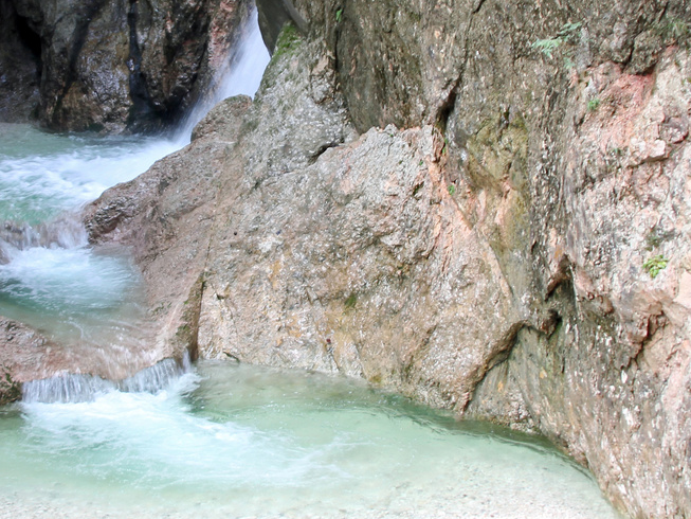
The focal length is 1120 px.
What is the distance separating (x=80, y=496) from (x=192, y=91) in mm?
12245

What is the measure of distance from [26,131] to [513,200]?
1300 centimetres

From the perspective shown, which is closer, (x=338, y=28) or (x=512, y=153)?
(x=512, y=153)

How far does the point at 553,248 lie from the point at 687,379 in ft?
4.91

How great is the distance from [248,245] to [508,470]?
333cm

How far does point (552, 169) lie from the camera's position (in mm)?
6936

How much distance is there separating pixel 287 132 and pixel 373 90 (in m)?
1.08

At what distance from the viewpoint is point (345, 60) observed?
982 cm

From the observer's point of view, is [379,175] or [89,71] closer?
[379,175]

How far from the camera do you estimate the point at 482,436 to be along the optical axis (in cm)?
740

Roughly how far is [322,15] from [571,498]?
17.7ft

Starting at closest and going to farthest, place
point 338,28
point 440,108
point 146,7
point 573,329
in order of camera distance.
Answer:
point 573,329
point 440,108
point 338,28
point 146,7

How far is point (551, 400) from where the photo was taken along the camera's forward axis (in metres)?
7.18

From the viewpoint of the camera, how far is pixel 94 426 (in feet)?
25.0

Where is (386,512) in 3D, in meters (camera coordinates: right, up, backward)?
(0.21, -1.36, -6.22)

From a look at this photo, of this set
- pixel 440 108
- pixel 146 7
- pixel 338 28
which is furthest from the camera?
pixel 146 7

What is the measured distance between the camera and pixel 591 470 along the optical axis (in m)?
6.69

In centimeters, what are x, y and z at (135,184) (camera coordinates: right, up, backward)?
(-225, 80, -1188)

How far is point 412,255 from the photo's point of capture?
834 cm

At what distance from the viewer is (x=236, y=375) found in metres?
8.63

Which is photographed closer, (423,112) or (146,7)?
(423,112)

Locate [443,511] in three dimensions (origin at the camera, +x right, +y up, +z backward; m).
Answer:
(0.52, -1.35, -6.27)

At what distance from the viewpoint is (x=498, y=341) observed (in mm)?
7671
